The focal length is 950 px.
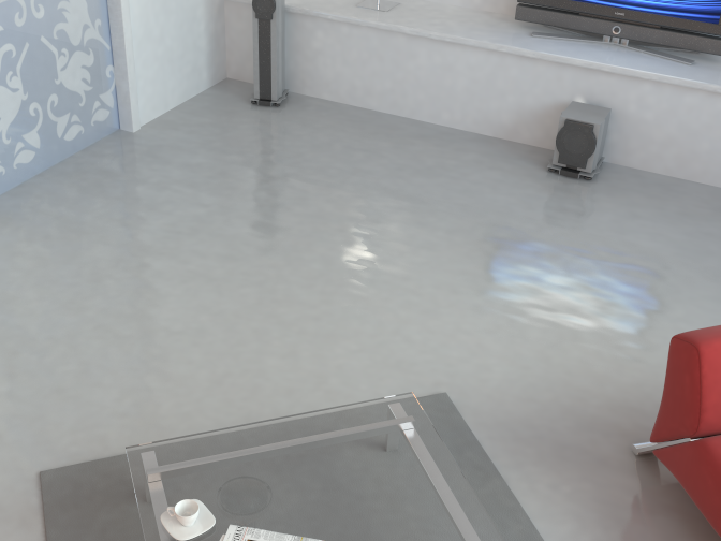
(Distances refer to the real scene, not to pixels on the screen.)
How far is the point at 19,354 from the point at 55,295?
48 cm

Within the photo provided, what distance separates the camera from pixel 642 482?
12.2 feet

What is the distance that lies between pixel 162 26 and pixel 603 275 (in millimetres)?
3340

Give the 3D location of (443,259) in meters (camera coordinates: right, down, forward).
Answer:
(0.44, -0.06, 5.10)

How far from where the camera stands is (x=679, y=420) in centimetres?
346

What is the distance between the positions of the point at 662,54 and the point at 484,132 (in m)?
1.23

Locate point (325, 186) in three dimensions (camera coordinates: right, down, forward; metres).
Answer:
(-0.21, -0.51, 5.77)

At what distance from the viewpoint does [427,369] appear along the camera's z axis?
427 centimetres

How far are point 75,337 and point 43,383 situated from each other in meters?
0.34

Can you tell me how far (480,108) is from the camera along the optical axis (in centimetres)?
645

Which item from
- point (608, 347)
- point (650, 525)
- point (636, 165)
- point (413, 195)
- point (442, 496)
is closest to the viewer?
point (442, 496)

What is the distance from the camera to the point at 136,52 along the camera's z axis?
6158 mm

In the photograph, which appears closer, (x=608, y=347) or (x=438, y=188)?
(x=608, y=347)

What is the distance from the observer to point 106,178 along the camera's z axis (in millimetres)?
5735

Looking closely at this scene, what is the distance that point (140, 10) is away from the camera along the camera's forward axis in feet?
19.9

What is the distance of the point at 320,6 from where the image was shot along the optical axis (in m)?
6.66

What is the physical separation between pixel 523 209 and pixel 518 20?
166cm

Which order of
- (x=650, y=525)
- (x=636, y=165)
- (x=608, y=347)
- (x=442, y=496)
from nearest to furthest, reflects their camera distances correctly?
(x=442, y=496) → (x=650, y=525) → (x=608, y=347) → (x=636, y=165)

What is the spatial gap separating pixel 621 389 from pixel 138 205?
2878 mm

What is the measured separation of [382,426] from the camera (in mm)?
3493

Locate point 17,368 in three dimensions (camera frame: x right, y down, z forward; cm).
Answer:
(-150, 43, 415)

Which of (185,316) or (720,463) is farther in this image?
(185,316)
